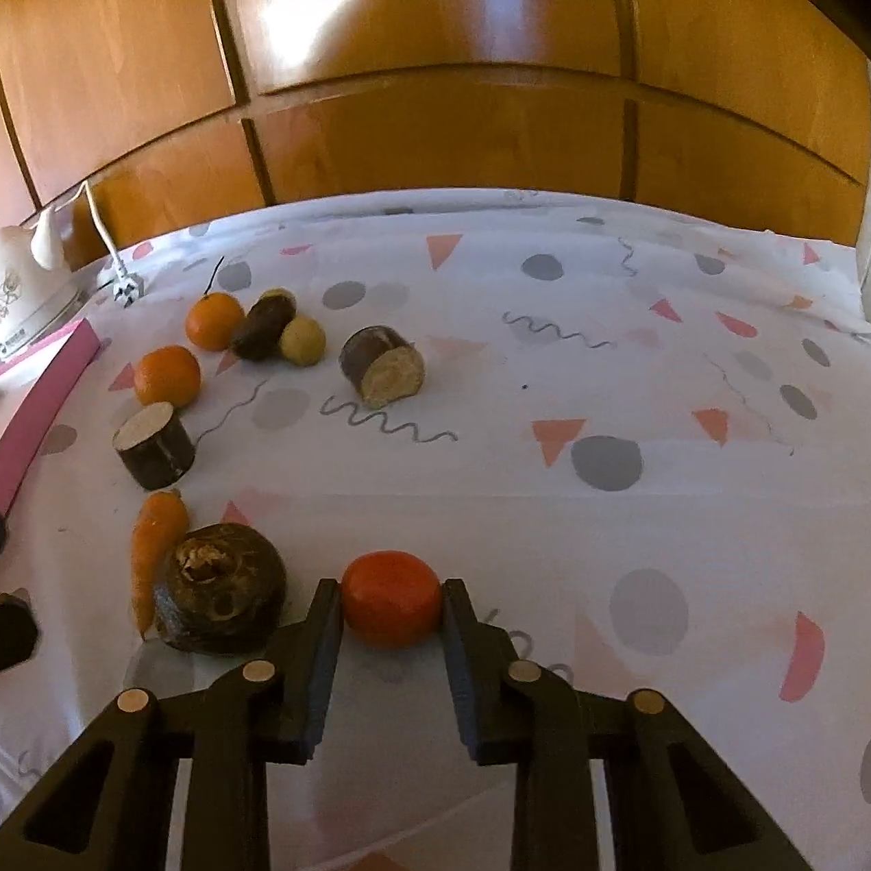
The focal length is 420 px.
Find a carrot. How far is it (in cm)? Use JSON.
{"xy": [160, 527], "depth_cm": 14.4}
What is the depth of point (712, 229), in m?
0.28
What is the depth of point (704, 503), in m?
0.13
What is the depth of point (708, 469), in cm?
14.4
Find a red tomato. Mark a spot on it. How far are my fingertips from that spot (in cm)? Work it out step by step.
Where the fingertips would meet: at (392, 593), depth ≈ 12.9 cm
Red tomato: at (389, 592), depth ≈ 10.8 cm
Ahead = object depth - fingertip depth = 10.8 - 12.9 = -2.1 cm
Right of the fingertips ≈ -0.1 cm
Down from the fingertips ≈ -0.6 cm
Straight-line distance = sqrt(ahead^2 + right^2 + down^2) = sqrt((-2.1)^2 + (-0.1)^2 + (-0.6)^2) = 2.2 cm
